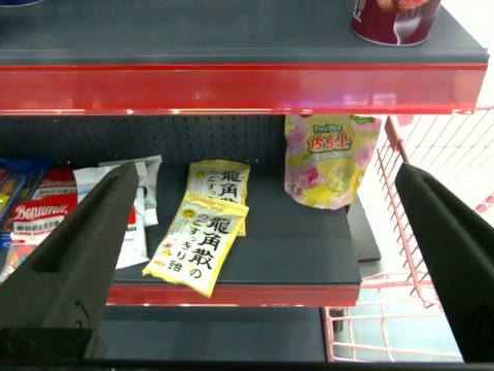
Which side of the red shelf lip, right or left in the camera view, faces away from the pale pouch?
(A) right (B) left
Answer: A
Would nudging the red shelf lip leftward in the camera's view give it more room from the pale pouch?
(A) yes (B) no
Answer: B
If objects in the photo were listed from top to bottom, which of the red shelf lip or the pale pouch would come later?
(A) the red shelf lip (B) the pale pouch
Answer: B
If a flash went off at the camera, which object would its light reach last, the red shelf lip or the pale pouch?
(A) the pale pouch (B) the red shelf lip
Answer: A
